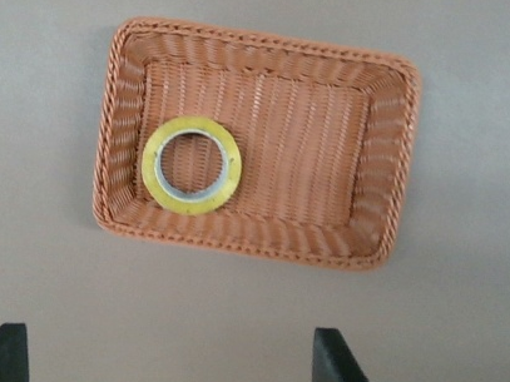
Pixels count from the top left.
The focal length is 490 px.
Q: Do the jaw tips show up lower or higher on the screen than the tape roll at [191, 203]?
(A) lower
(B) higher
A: A
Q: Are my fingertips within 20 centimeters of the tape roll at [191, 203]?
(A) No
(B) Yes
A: A
